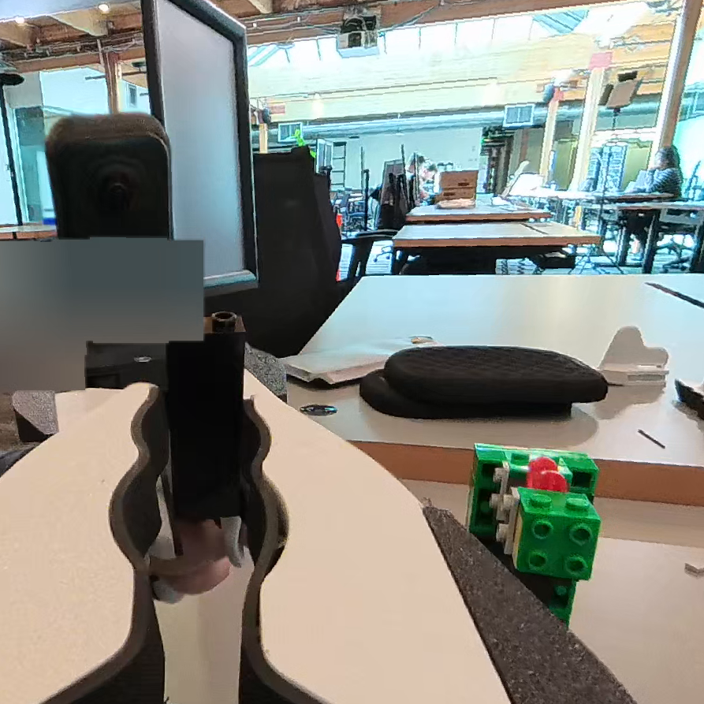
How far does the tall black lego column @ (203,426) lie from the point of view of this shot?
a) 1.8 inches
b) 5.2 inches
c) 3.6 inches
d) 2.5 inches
b) 5.2 inches
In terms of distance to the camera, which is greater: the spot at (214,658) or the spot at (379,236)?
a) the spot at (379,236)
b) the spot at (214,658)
a) the spot at (379,236)
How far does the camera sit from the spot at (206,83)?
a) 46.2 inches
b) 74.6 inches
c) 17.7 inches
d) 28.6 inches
d) 28.6 inches
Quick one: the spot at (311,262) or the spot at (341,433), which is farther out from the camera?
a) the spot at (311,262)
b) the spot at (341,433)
a) the spot at (311,262)
